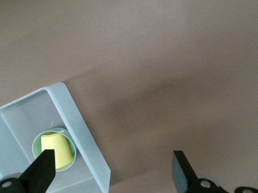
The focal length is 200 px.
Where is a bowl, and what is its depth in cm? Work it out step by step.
Location: (38, 144)
Endpoints: (44, 131), (65, 169)
Apparent span = sqrt((65 - 44)**2 + (169 - 131)**2) = 43 px
Actual span ~ 12.3 cm
Depth = focal length * actual span / apparent span = 200 * 12.3 / 43 = 57.2 cm
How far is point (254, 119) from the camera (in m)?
0.510
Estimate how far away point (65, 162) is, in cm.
54.0
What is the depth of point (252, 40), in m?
0.465
